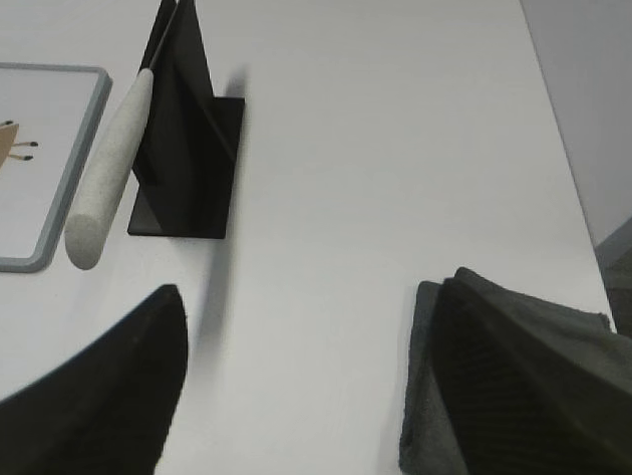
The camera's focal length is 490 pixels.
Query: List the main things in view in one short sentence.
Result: A white table holds a black stand with a pale rod-like object, a grey-rimmed white tray or board, and a dark grey cloth, with dark gripper fingers in the foreground.
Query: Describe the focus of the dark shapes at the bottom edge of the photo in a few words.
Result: Blurry and out of focus.
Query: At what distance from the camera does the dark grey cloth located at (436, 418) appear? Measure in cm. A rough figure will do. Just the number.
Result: 33
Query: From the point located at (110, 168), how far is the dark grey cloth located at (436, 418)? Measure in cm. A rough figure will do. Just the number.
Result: 25
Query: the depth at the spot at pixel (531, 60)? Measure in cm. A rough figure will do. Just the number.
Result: 52
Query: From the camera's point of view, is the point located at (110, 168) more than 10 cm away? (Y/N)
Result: Y
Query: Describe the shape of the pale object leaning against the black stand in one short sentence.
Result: It is long and rounded, like a rod that is thicker at its lower end.
